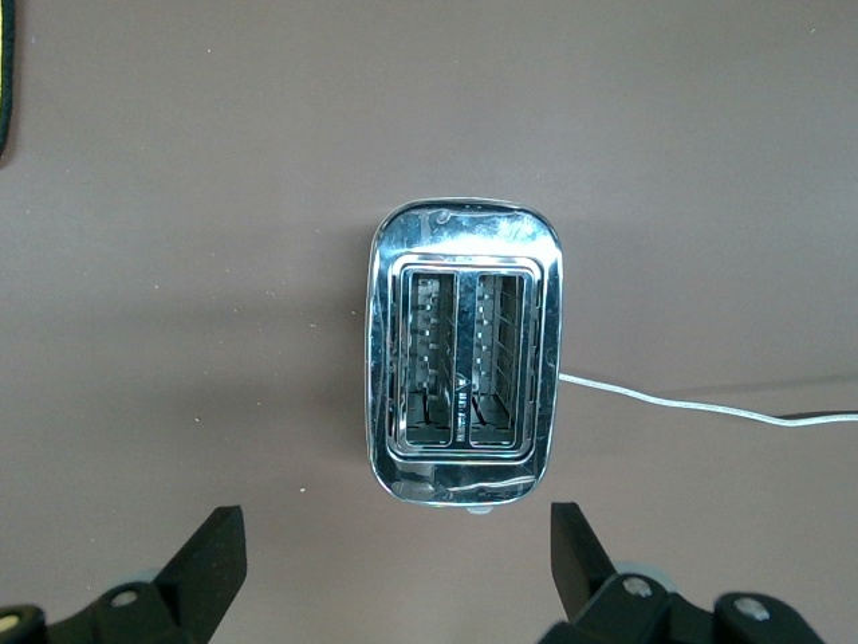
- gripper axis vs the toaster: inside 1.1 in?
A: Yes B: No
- B
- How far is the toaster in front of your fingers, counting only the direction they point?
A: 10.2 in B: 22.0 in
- A
